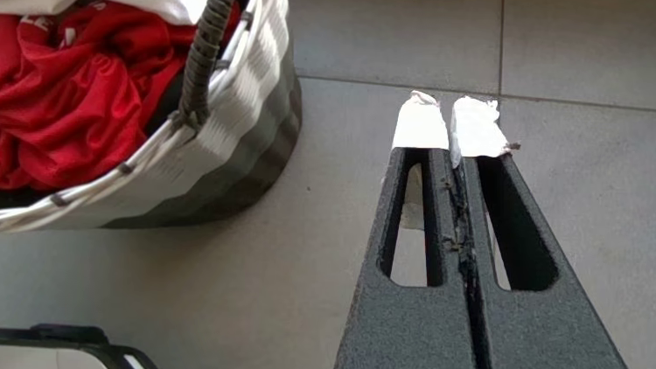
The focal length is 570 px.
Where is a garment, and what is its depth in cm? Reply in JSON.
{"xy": [20, 97], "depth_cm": 33.8}
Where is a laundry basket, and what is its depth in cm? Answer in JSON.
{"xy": [206, 165], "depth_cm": 43.0}
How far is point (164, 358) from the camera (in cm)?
62.9
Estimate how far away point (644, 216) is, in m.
0.696
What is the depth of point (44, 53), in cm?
33.4
